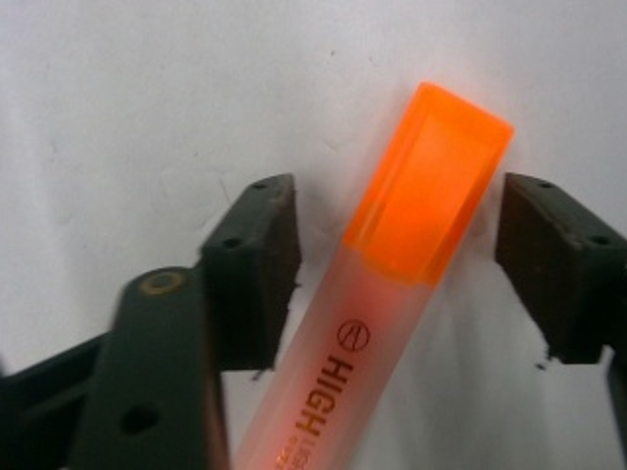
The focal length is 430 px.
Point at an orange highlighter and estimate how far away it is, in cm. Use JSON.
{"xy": [412, 218], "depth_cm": 9.4}
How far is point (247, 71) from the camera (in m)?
0.10
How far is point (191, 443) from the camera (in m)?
0.04
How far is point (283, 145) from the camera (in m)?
0.10
